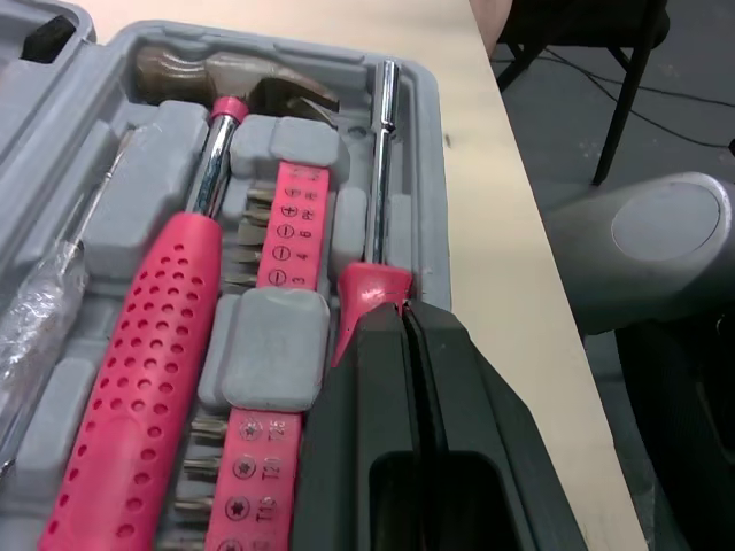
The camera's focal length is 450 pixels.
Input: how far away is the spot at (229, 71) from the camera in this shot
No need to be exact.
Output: Maybe 16cm.
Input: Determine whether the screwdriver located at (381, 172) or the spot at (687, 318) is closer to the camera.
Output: The screwdriver located at (381, 172) is nearer.
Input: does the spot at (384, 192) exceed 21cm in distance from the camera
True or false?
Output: false
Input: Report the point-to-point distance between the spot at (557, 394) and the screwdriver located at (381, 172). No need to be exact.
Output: Somewhere around 9cm.
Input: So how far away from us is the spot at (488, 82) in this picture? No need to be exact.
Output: Roughly 21cm from the viewpoint.
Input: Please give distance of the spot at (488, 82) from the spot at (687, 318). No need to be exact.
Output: Straight line: 18cm.
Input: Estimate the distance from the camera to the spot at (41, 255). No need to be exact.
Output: The camera is 12cm from the spot at (41, 255).
